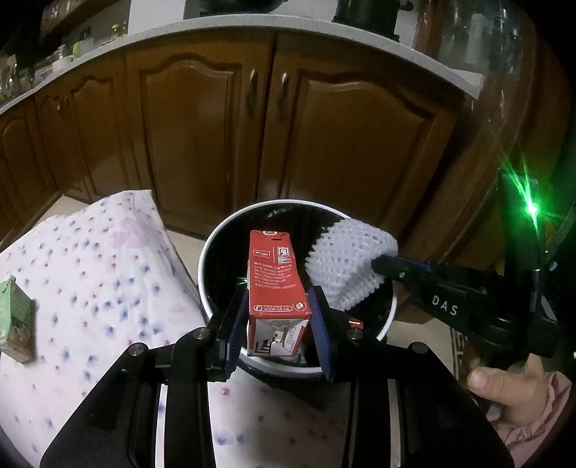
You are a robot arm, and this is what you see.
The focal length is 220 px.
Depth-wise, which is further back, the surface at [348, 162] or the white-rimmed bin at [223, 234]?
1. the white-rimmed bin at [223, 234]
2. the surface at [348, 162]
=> 2
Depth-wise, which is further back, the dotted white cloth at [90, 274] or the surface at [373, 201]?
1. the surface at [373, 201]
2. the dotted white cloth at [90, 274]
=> 1
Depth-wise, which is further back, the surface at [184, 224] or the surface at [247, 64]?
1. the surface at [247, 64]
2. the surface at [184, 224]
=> 2
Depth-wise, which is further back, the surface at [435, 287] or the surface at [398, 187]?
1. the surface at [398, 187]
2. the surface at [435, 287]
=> 1
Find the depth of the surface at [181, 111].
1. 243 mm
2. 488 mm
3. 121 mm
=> 2
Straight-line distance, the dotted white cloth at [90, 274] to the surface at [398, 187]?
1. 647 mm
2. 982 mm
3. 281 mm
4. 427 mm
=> 1
